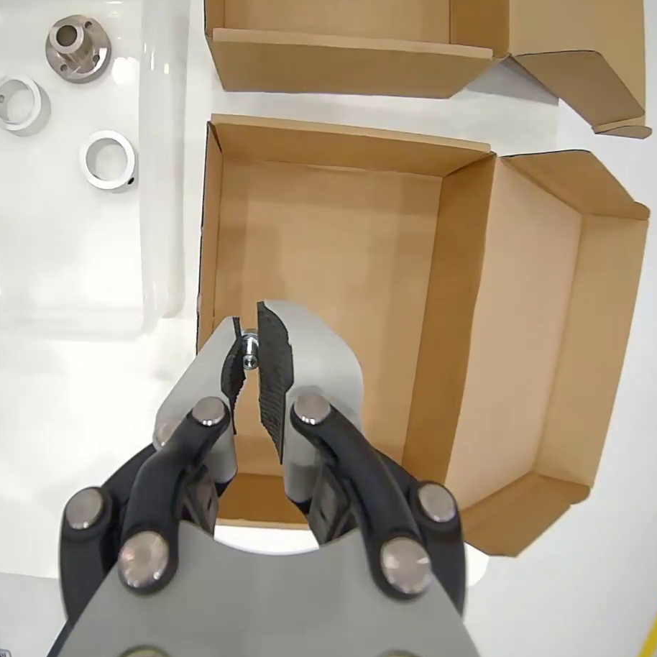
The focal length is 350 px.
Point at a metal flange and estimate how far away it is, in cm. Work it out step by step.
Position in the image: (80, 44)
Opposite edges: (78, 15), (78, 83)
Size in pixels = 83 − 15 = 68 px
Actual size ≈ 5.3 cm
Distance from the camera = focal length × actual size / size in pixels = 350 × 5.3 / 68 = 27.3 cm
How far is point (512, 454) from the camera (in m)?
0.365
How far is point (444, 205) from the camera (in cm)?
30.6
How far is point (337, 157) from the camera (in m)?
0.286
